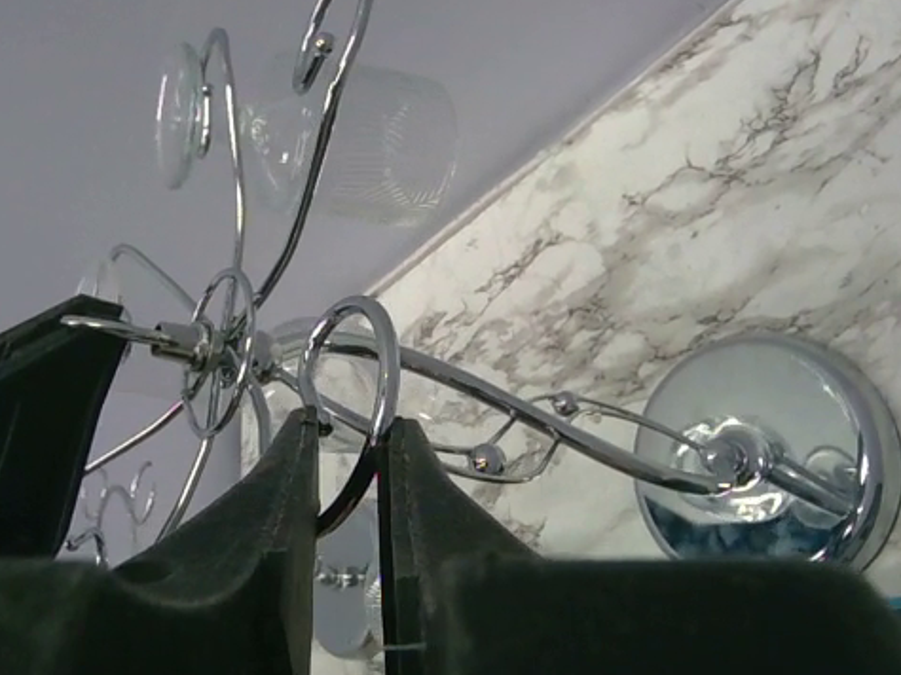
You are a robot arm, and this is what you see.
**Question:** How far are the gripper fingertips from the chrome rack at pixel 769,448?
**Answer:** 33.7 cm

